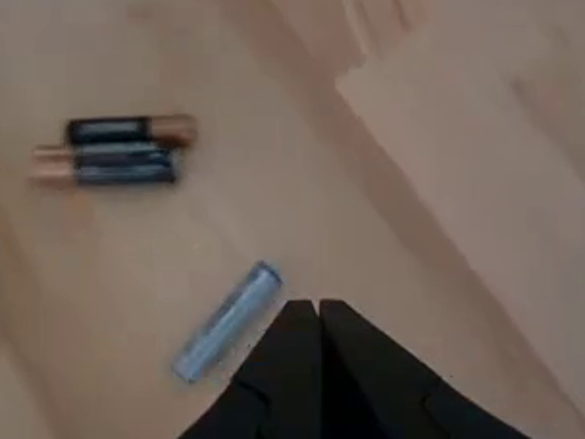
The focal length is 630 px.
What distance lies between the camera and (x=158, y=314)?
0.648ft

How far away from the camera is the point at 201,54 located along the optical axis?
21.8 cm

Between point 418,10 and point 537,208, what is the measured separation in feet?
0.258

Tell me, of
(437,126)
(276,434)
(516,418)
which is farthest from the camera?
(437,126)

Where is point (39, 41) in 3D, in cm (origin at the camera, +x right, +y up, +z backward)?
(-9.2, 6.5, -22.1)

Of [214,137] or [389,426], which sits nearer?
[389,426]

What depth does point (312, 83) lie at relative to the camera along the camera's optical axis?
21.4cm

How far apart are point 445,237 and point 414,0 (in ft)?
0.275

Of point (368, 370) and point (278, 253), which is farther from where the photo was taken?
point (278, 253)

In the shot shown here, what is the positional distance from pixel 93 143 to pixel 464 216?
0.400 feet

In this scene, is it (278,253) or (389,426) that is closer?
(389,426)

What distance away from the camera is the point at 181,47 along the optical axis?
219 mm

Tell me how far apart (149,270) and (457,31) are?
0.131 meters

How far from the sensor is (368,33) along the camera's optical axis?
0.712 feet

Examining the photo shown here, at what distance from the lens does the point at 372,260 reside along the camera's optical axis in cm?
19.9

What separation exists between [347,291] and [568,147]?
0.279 ft

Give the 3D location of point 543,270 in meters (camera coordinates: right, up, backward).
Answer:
(0.077, -0.016, -0.197)

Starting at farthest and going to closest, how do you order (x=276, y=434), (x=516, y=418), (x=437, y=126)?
(x=437, y=126) > (x=516, y=418) > (x=276, y=434)

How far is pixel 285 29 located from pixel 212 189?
0.205 ft

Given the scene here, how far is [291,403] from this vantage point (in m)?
0.068

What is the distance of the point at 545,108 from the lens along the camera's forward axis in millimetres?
208

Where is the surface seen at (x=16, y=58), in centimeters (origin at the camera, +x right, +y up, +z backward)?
(-10.0, 5.8, -22.0)

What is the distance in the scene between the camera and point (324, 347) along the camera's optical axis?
3.35 inches
